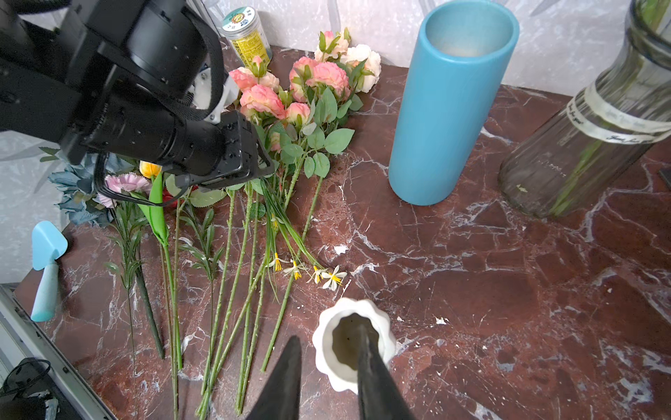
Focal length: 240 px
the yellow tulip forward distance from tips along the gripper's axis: 320 millimeters
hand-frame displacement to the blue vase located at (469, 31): right: 123 millimeters, up: 128 millimeters, forward: 190 millimeters
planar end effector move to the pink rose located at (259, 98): left: 117 millimeters, up: 70 millimeters
